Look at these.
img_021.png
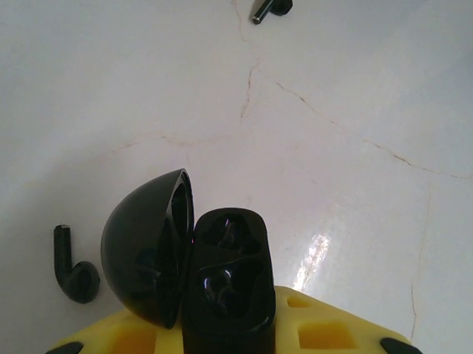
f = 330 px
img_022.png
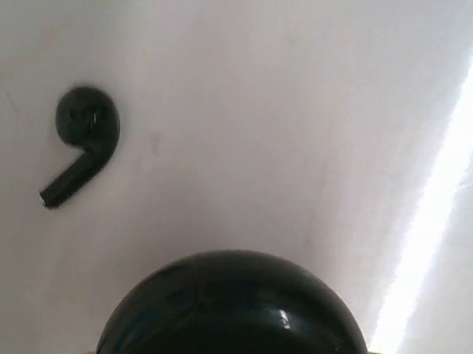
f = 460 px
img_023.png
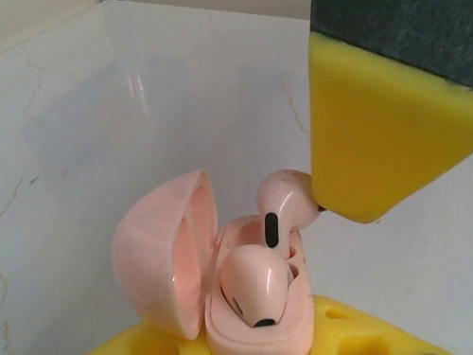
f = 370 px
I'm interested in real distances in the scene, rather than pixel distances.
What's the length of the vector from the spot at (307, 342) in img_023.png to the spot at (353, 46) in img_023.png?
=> 5.3 centimetres.
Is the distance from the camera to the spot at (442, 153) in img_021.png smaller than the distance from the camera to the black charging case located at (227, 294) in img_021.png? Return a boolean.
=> False
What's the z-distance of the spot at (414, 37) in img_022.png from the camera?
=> 11.2 centimetres.
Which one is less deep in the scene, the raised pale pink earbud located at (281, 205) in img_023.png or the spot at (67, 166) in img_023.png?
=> The raised pale pink earbud located at (281, 205) in img_023.png.
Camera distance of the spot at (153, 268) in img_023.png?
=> 6.6 centimetres.
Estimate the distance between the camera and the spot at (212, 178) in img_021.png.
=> 16.4 centimetres.
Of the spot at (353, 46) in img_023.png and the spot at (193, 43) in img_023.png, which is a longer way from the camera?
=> The spot at (193, 43) in img_023.png.
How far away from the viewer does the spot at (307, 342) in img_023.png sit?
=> 6.8 centimetres.
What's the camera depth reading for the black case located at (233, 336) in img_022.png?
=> 6.8 centimetres.
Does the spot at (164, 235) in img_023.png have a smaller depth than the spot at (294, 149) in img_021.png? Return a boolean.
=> True
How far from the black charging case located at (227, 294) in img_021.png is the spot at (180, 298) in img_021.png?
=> 1.1 centimetres.
